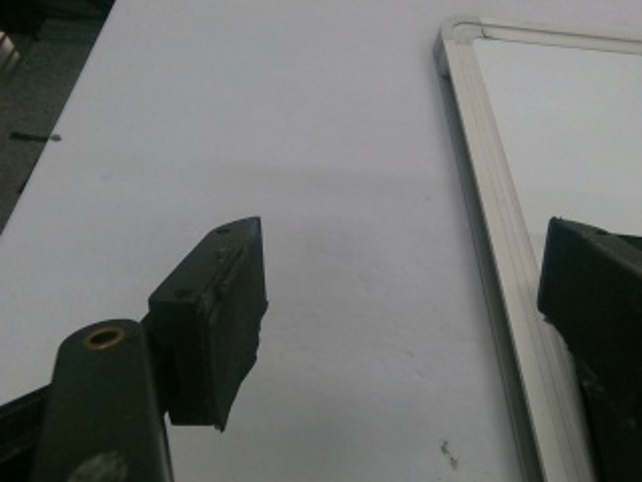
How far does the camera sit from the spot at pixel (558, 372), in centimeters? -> 13
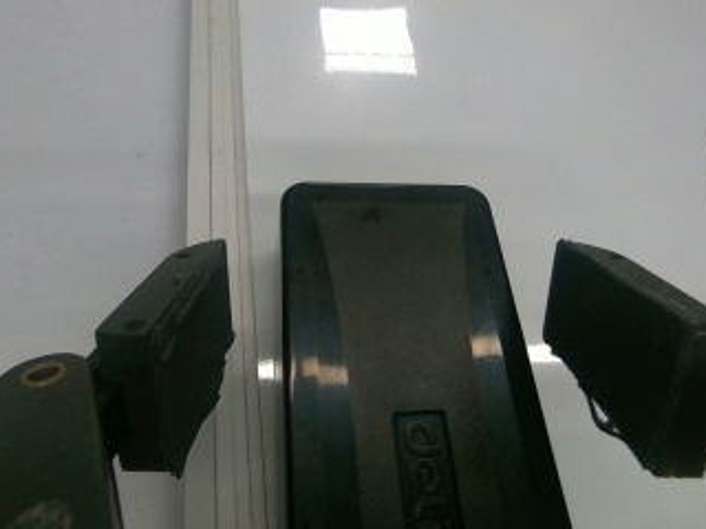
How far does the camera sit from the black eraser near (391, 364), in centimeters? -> 9
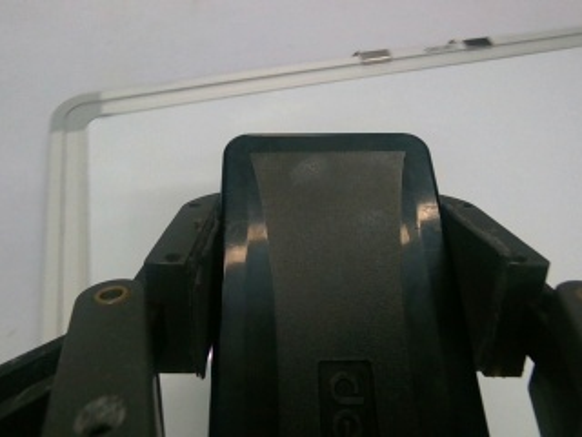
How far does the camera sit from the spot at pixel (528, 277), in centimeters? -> 7
